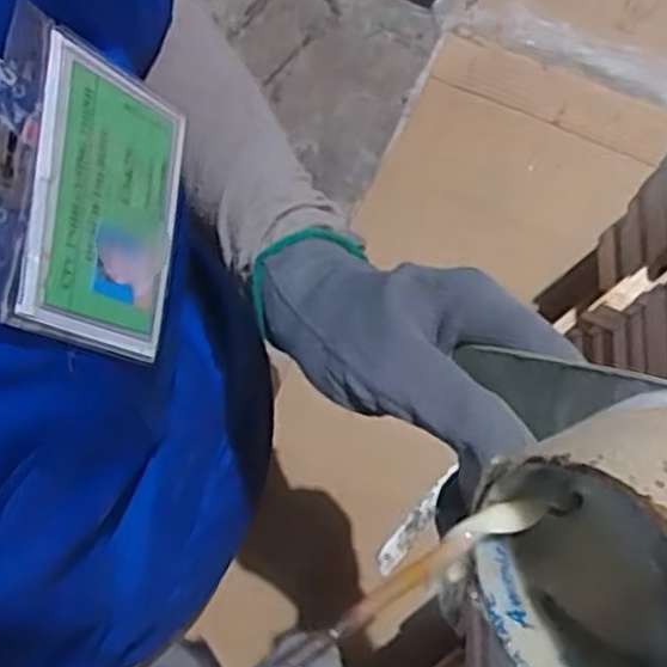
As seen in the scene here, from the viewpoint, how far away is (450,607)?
0.625m

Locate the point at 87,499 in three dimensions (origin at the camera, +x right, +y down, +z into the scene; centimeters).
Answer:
(-9.4, 6.3, 32.0)

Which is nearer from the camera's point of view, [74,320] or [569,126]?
[74,320]

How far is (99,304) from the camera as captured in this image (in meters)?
0.286

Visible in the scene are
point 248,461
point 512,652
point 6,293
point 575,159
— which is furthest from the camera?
point 575,159

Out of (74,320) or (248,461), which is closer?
(74,320)

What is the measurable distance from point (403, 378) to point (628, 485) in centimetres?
10.6

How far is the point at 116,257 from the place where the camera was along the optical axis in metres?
0.293

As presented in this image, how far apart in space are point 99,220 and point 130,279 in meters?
0.024

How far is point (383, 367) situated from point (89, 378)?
0.342 feet

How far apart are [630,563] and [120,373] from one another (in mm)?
185

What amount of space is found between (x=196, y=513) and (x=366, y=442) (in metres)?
0.222

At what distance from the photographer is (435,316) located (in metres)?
0.277

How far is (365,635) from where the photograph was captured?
24.75 inches

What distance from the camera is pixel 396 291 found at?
11.23 inches

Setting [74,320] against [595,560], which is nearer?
[595,560]

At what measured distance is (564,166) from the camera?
0.700 metres

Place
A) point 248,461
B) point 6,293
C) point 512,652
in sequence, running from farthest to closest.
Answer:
point 248,461 > point 6,293 > point 512,652

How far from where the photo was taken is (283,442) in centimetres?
64.4

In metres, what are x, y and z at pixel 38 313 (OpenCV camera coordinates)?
(-0.092, -0.006, 0.264)

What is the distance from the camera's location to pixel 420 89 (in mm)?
727

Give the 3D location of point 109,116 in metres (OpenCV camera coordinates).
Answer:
(-0.079, -0.076, 0.295)

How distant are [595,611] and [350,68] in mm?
1505
